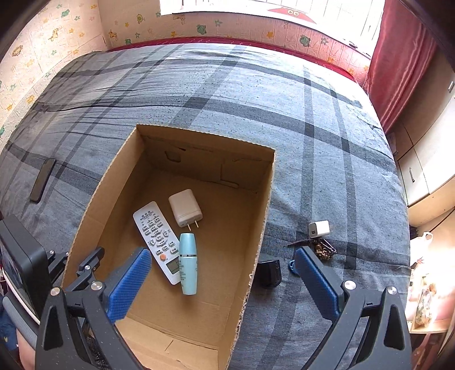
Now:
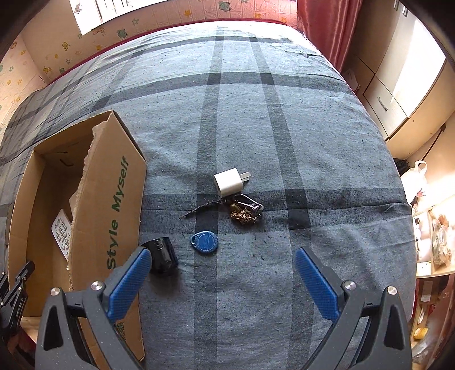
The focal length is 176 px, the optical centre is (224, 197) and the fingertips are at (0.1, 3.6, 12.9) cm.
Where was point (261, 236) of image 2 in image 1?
[329, 269]
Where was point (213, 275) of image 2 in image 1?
[298, 290]
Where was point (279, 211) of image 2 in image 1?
[341, 255]
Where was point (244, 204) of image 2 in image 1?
[326, 246]
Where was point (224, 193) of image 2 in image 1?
[317, 236]
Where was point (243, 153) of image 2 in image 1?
[328, 209]
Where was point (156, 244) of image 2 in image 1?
[275, 264]
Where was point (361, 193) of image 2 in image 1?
[385, 254]
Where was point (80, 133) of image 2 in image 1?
[224, 147]
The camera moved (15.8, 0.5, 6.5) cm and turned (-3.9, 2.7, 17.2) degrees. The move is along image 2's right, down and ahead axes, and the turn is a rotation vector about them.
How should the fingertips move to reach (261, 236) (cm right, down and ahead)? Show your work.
Match in image 1: (329, 269)
Lens distortion: too large to triangulate
Estimated depth ≈ 20.1 cm
Right of the camera ≈ 4.4 cm
Down from the camera ≈ 4.6 cm
Offset = (right, down, depth) - fingertips = (4.4, 4.6, 20.1) - (0.1, 3.6, 12.9) = (4.3, 1.0, 7.2) cm
Would closing now pinch that exact spot? no
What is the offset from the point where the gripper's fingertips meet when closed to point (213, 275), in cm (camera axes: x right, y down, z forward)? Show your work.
Match in image 1: (298, 290)
Lens distortion: too large to triangulate
Estimated depth ≈ 18.7 cm
Right of the camera ≈ -1.3 cm
Down from the camera ≈ 8.9 cm
Offset = (right, down, depth) - fingertips = (-1.3, 8.9, 18.7) - (0.1, 3.6, 12.9) = (-1.4, 5.3, 5.8) cm
Would closing now pinch that exact spot? no
